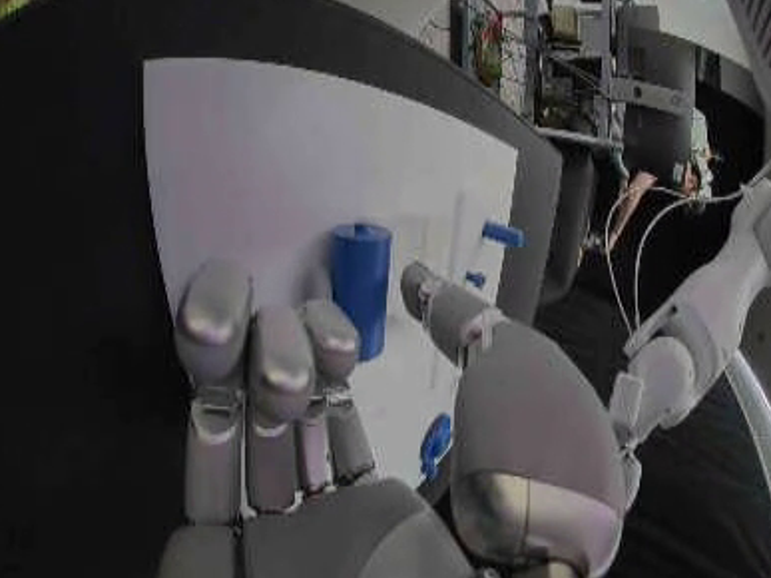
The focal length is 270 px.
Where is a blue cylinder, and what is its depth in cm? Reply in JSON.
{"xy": [361, 252], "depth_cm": 13.0}
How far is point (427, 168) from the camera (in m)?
0.183
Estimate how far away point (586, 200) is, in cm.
109.3
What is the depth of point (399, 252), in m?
0.187
